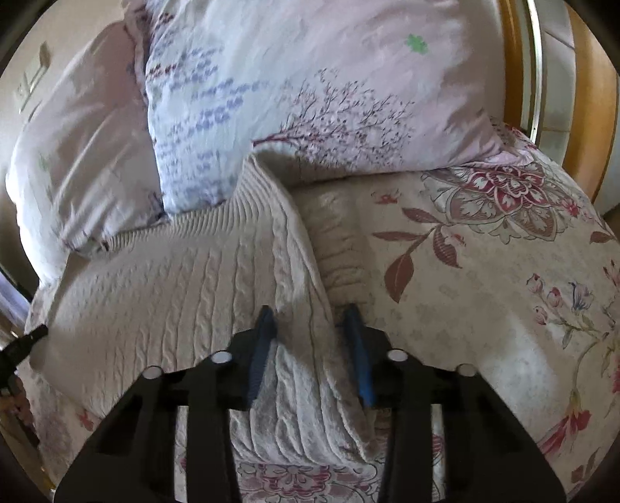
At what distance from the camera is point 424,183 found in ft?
0.661

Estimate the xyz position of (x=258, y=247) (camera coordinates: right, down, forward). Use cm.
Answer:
(-3.5, -0.3, 16.4)

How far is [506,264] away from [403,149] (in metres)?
0.127

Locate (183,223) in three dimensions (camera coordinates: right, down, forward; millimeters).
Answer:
(-142, -32, 242)

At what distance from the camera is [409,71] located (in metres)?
0.144

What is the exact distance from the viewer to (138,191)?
248mm

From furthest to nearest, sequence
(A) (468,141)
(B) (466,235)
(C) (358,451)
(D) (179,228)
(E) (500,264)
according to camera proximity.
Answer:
(D) (179,228)
(A) (468,141)
(B) (466,235)
(E) (500,264)
(C) (358,451)

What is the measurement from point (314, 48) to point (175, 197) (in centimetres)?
21.1

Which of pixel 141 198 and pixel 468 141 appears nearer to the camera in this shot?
pixel 468 141

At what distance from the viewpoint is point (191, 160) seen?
208 mm

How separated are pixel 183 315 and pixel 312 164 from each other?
16.2 centimetres

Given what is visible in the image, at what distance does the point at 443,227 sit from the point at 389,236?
4.6 cm

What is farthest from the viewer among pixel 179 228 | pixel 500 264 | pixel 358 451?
pixel 179 228

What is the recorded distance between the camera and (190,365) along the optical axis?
112 mm

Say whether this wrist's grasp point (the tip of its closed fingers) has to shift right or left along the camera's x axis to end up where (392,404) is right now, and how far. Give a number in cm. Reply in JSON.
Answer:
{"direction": "right", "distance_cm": 2.6}

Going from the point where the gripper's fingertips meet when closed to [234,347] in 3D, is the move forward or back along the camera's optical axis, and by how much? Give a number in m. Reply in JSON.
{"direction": "back", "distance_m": 0.044}

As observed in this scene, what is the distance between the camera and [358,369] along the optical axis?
8.1cm

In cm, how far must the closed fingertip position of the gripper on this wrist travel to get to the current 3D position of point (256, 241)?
7.1

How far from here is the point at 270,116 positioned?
7.01 inches

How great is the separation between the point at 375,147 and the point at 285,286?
0.452ft

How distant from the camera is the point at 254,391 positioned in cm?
7.2

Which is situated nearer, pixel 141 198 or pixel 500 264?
pixel 500 264

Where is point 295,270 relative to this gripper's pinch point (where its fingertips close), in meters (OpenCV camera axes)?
(-0.009, -0.025, 0.009)

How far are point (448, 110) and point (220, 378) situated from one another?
242 mm

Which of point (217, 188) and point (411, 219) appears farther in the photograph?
point (217, 188)

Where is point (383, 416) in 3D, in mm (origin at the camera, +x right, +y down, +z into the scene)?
(38, 84, 95)

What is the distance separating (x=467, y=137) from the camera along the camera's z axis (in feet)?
0.571
